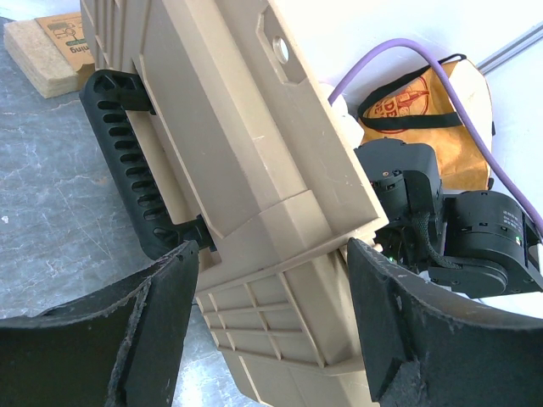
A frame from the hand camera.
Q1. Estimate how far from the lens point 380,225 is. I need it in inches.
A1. 6.2 inches

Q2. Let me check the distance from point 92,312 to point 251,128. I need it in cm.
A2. 12.5 centimetres

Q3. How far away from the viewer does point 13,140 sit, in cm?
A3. 45.9 centimetres

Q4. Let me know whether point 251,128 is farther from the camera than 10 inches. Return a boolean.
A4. false

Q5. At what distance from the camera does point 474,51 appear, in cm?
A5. 82.0 centimetres

